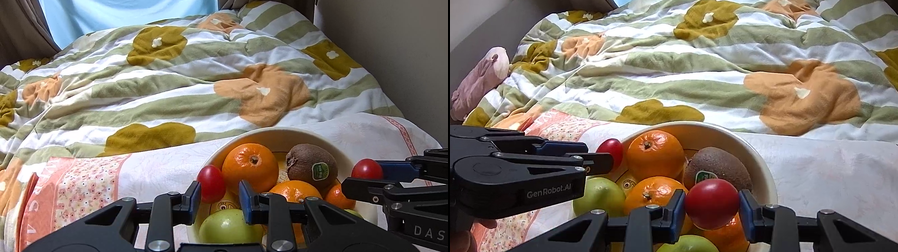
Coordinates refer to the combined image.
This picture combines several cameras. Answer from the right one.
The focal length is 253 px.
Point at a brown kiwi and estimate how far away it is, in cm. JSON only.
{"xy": [716, 166], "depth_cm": 20.9}
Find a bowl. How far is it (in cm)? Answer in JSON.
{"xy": [769, 176], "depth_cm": 20.6}
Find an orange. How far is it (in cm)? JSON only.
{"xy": [655, 155], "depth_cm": 23.0}
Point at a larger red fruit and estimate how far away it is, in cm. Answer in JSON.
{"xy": [711, 204], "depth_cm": 12.6}
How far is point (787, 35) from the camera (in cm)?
65.5
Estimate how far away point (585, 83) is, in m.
0.819
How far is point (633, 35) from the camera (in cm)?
91.9
